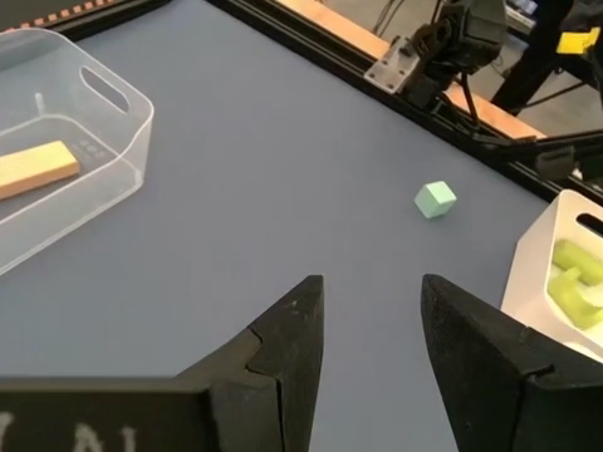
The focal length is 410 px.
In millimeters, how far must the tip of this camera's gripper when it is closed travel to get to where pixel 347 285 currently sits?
274

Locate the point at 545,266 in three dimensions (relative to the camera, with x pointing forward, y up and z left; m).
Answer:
(0.350, -0.037, -0.222)

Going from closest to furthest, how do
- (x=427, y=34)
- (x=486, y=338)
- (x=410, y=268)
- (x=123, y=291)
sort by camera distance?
(x=486, y=338) < (x=123, y=291) < (x=410, y=268) < (x=427, y=34)

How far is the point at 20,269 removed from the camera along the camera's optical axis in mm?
315

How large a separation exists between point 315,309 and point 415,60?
2.026ft

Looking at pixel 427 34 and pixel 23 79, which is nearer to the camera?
pixel 23 79

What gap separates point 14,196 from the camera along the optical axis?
1.135ft

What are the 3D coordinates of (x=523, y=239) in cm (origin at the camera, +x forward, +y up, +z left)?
(45.9, -1.6, -26.2)

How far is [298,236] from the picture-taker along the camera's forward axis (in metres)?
0.398

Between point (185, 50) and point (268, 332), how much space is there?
0.527 m

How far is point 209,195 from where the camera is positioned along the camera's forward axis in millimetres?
399

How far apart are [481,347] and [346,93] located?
536mm

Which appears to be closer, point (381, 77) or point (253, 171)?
point (253, 171)

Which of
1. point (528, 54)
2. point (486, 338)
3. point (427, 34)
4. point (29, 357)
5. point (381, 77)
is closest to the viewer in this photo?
point (486, 338)

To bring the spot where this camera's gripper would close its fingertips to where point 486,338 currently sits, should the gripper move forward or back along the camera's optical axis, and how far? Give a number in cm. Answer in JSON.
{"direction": "back", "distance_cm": 4.1}

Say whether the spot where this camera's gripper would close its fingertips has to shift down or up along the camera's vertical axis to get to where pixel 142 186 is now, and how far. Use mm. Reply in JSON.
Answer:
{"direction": "up", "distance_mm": 56}

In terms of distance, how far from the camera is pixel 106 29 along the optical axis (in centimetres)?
50.6

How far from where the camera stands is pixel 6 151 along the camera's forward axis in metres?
0.370

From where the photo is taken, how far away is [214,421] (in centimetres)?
3.6

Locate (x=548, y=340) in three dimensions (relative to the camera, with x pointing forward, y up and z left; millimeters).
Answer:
(66, -20, -42)

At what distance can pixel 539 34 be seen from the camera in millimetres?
832

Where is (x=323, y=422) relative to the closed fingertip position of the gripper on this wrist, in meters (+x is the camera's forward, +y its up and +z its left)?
(0.193, -0.127, 0.002)

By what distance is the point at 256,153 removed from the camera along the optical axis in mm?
449

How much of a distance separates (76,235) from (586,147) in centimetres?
45.0

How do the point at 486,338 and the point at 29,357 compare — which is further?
the point at 29,357

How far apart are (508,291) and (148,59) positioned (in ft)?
1.593

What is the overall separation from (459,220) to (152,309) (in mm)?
345
